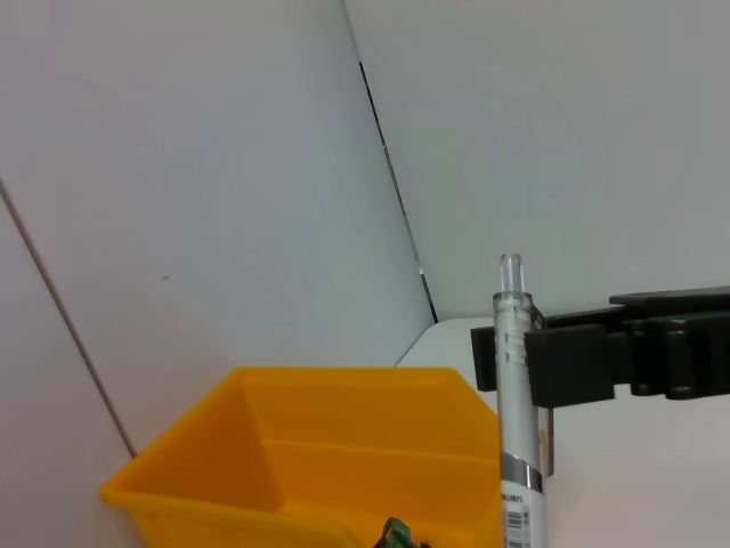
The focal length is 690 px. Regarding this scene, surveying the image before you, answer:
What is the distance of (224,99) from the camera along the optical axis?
1.685ft

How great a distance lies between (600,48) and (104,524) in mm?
495

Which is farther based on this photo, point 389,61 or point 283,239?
point 389,61

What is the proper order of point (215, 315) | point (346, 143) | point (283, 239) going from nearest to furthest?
point (215, 315), point (283, 239), point (346, 143)

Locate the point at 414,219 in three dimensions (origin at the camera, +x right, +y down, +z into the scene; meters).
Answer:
(0.059, -0.059, 0.713)

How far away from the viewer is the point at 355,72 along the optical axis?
2.154ft

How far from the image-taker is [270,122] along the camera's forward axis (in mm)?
556

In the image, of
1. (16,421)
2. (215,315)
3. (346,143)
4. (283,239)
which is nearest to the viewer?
(16,421)

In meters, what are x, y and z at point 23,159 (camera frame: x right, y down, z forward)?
(-0.184, -0.065, 0.386)

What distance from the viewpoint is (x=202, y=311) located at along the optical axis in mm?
488

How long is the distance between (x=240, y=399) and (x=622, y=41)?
400mm

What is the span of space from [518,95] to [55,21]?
371 millimetres

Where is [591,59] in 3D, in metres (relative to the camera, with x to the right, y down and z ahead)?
(0.188, -0.175, 0.563)

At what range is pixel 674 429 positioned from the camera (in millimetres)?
480

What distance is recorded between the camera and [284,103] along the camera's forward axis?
1.870ft

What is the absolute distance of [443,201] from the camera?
0.686m

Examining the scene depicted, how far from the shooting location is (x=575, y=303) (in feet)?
2.196

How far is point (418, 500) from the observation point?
18.03 inches

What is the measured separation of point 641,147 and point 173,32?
1.235ft

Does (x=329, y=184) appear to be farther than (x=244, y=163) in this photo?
Yes

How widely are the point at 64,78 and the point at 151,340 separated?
0.548 ft

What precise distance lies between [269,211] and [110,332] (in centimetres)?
17.1

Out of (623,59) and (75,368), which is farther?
(623,59)
